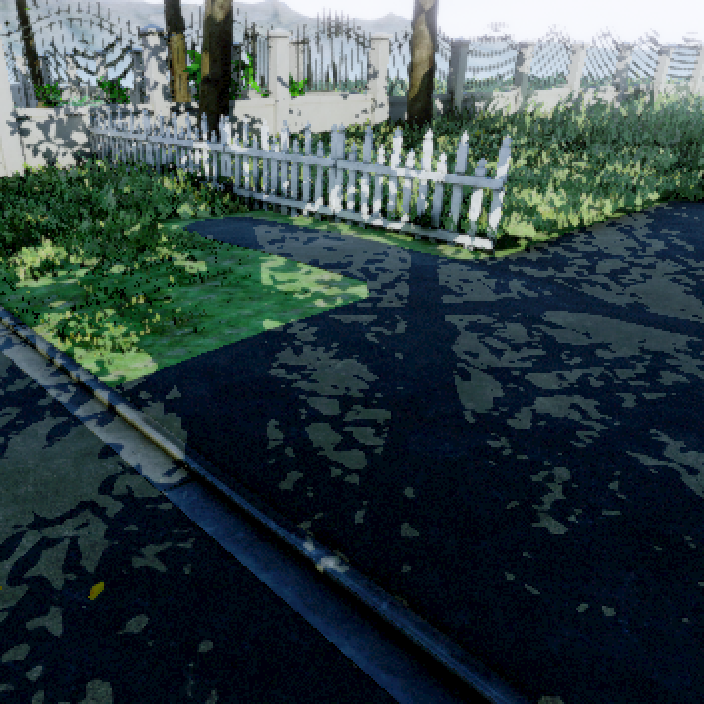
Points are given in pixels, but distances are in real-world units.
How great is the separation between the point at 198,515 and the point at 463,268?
4422 millimetres

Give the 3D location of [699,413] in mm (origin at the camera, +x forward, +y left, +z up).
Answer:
(3922, -1946, -387)

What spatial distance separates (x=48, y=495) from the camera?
2.97 metres

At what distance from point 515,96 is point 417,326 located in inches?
779

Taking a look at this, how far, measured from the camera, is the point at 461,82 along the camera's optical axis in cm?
2047

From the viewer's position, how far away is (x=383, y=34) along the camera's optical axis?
17819 millimetres

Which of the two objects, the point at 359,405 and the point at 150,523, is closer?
the point at 150,523

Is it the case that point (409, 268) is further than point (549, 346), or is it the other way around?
point (409, 268)

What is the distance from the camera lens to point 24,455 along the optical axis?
3.30 meters

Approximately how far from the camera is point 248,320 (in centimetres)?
523

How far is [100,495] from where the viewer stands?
3.01 meters

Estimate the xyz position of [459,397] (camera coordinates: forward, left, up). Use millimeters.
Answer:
(4032, -635, -304)

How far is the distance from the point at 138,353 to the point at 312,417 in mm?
1648

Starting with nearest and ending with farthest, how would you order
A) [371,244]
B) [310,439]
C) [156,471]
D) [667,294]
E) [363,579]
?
1. [363,579]
2. [156,471]
3. [310,439]
4. [667,294]
5. [371,244]

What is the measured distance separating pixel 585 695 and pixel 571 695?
5 centimetres

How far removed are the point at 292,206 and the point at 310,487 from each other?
656cm

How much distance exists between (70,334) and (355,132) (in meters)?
12.1

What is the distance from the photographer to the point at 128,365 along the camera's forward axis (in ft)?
14.7

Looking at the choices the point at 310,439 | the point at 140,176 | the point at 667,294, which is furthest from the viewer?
the point at 140,176

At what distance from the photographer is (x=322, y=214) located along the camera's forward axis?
8.80 m

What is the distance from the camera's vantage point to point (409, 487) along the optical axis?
318cm

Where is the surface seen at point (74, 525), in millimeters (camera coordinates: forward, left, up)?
(2768, 1303, -811)

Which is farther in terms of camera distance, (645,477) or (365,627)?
(645,477)
